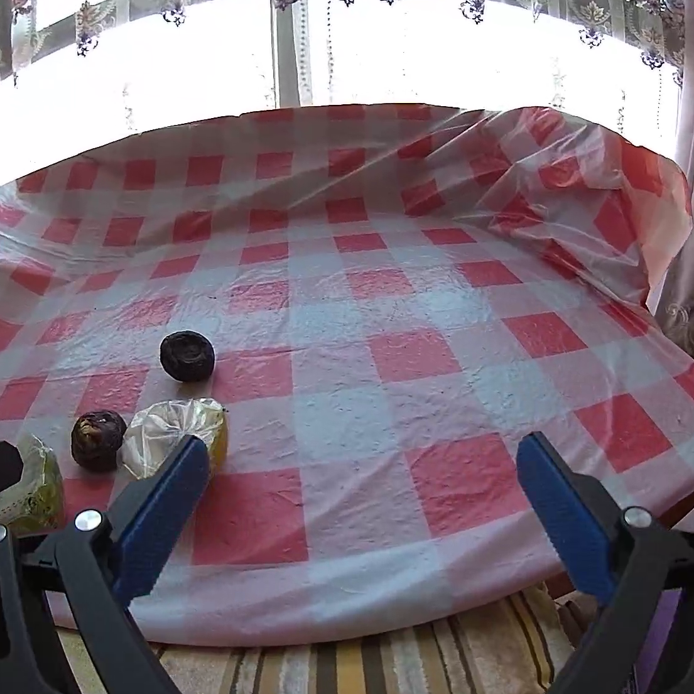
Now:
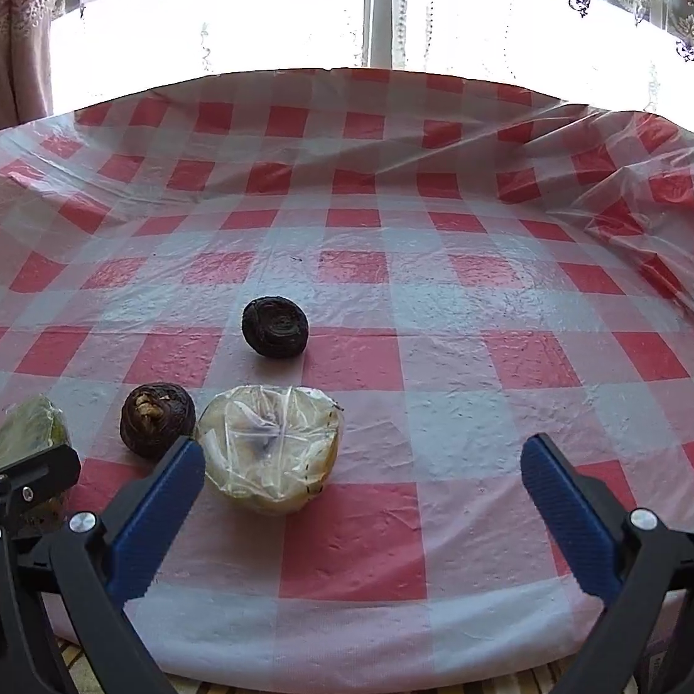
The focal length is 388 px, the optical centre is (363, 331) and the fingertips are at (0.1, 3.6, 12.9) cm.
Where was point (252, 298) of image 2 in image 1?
[168, 334]
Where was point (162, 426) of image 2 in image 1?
[101, 442]
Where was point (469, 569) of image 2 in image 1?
[345, 534]
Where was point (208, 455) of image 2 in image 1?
[128, 456]
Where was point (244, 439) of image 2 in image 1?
[156, 441]
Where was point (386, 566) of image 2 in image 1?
[274, 535]
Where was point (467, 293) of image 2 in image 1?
[358, 305]
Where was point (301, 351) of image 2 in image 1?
[209, 374]
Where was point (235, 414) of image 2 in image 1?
[150, 424]
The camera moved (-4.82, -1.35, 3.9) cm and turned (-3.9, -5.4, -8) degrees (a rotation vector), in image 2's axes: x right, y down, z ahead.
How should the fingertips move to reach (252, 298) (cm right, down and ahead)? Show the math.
Match in image 1: (168, 334)
Lens distortion: too large to triangulate
Estimated depth ≈ 27.9 cm
Right of the camera ≈ -8.2 cm
Down from the camera ≈ -2.5 cm
Offset = (right, down, depth) - fingertips = (-8.2, -2.5, 27.9) - (0.1, 3.6, 12.9) = (-8.3, -6.1, 15.0) cm
Between the fingers? no
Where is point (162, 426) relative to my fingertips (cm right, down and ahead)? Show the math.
Match in image 1: (101, 442)
Lens distortion: too large to triangulate
Estimated depth ≈ 16.1 cm
Right of the camera ≈ -9.4 cm
Down from the camera ≈ 4.5 cm
Offset = (right, down, depth) - fingertips = (-9.4, 4.5, 16.1) - (0.1, 3.6, 12.9) = (-9.5, 0.9, 3.2) cm
Between the fingers? no
